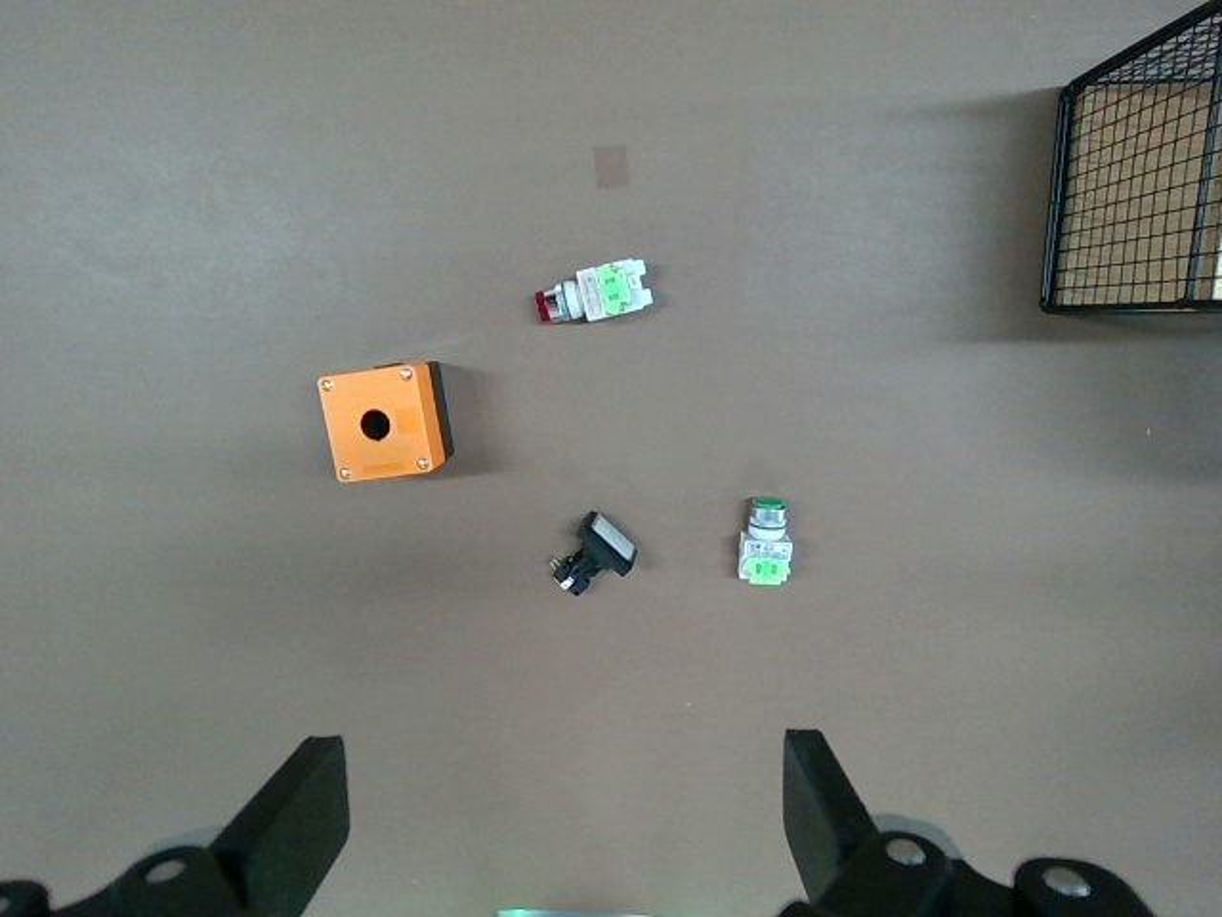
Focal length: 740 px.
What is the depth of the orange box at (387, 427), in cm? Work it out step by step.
Physical size ≈ 7.7 cm
Endpoints: (377, 367), (395, 475)
Apparent size = √((395 − 377)² + (475 − 367)²) = 109 px
Distance from the camera = focal length × physical size / apparent size = 740 × 7.7 / 109 = 52.3 cm
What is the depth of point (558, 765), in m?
0.641
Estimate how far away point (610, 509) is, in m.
0.594
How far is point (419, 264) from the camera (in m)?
0.560
